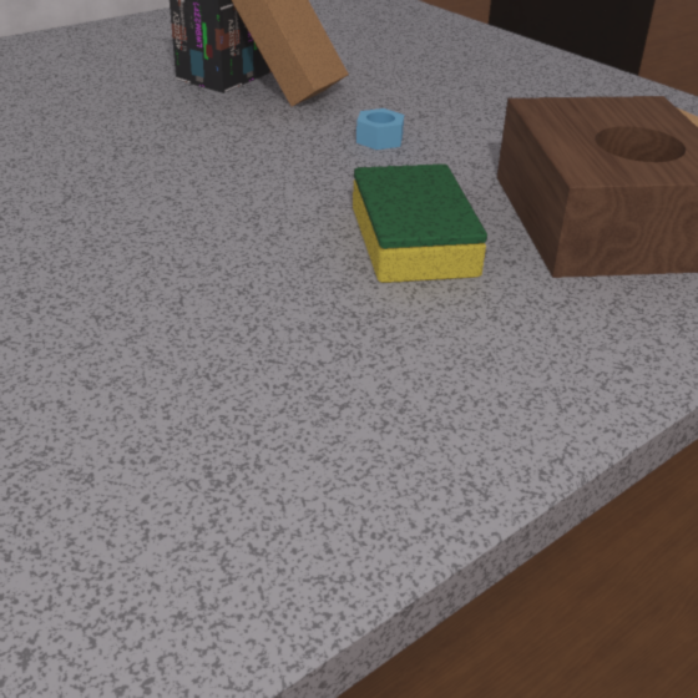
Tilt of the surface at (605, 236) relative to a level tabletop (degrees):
90
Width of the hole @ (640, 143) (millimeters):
51
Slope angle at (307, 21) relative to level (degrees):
52
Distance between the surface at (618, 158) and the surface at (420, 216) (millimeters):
116
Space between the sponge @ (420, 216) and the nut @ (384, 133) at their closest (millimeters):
86
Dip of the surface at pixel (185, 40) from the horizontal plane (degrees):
90
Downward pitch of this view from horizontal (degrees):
36
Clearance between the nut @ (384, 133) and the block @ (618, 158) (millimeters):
79
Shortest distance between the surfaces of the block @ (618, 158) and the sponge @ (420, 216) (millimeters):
40
